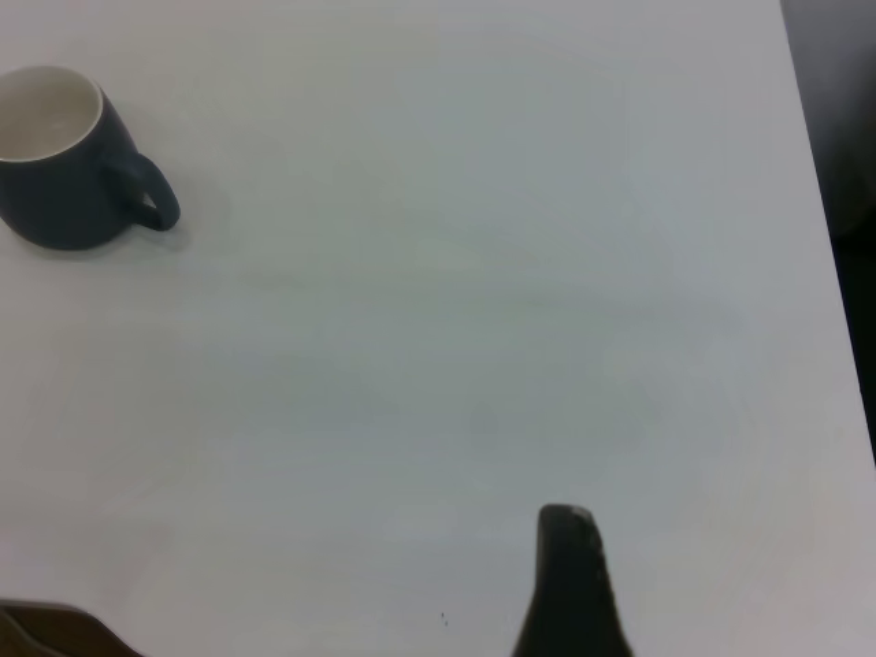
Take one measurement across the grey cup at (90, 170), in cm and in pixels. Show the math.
Actual span: about 10.9 cm
Opposite edges: (90, 81), (90, 248)
Span in pixels = 248 - 81 = 167 px
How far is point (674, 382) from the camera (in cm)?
51.9
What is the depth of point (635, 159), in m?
0.604
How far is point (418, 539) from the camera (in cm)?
47.0
